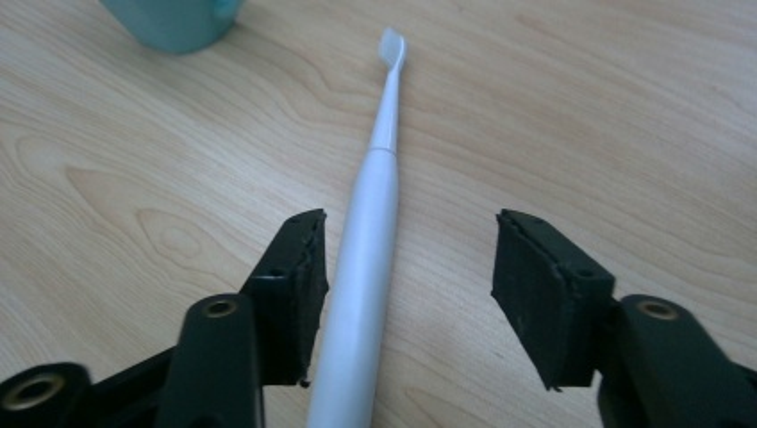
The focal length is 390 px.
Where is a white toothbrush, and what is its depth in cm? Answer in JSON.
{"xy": [350, 350], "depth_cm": 15.5}
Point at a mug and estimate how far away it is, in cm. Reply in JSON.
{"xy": [177, 25], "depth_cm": 23.1}
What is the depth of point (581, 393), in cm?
16.4
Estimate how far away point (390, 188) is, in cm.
18.8
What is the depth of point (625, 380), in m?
0.063
